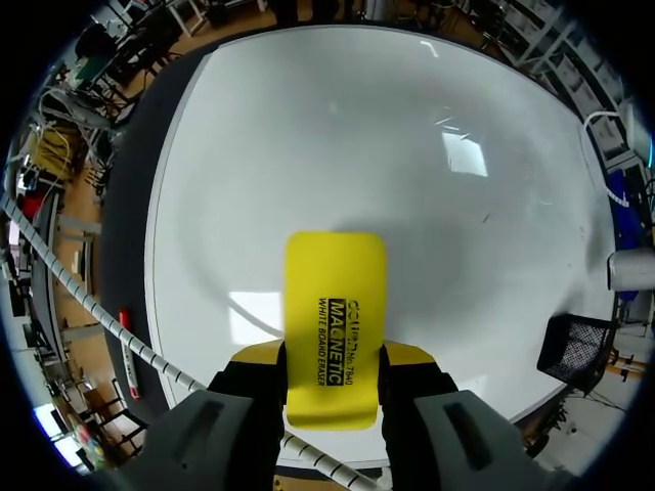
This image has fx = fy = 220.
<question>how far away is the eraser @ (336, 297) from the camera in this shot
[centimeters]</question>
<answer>9.2 cm</answer>
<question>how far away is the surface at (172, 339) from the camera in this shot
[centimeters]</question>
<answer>16.1 cm</answer>
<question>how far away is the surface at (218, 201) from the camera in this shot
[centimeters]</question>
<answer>17.0 cm</answer>
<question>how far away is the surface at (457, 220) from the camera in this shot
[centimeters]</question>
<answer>16.4 cm</answer>
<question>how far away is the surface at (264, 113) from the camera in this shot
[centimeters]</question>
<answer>17.7 cm</answer>
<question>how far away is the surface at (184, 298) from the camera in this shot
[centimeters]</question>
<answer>16.4 cm</answer>
